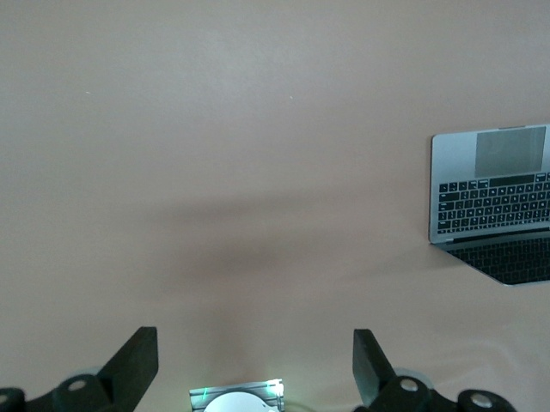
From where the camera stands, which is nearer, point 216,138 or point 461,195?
point 216,138

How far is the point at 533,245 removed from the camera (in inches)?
24.30

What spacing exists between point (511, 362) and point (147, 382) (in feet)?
2.899

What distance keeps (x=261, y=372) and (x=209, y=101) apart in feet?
1.788

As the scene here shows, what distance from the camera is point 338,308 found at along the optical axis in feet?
2.205

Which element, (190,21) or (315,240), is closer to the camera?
(190,21)

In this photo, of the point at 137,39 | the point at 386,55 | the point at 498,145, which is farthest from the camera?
the point at 498,145

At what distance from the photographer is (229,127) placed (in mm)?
565

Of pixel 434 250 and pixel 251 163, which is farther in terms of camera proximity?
pixel 434 250

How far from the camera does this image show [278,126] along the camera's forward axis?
57.2cm

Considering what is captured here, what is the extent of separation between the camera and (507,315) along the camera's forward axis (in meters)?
0.713

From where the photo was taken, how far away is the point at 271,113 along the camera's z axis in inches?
22.26

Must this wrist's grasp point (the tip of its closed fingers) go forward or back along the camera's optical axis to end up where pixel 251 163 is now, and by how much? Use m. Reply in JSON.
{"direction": "forward", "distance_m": 0.419}

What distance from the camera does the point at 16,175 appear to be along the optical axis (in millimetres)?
554

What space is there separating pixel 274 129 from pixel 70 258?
1.425 ft

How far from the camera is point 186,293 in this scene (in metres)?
0.635

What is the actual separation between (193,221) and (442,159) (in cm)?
46.8

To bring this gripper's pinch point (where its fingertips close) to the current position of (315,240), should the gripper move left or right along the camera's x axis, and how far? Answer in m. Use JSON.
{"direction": "right", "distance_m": 0.083}

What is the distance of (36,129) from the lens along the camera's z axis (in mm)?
538

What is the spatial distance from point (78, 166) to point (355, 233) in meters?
0.504

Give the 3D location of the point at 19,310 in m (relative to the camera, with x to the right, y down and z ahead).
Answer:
(-0.480, 0.187, 0.614)

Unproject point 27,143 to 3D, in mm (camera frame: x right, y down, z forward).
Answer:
(-412, -109, 543)

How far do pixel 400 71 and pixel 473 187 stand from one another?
0.260m

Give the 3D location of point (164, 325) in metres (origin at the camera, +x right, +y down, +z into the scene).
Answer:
(-0.221, 0.227, 0.648)

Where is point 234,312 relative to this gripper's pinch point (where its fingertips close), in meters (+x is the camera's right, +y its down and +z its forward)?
(-0.075, 0.139, 0.489)

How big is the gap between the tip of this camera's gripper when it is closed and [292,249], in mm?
469

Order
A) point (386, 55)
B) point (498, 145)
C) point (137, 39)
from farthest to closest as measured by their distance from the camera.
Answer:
point (498, 145)
point (386, 55)
point (137, 39)
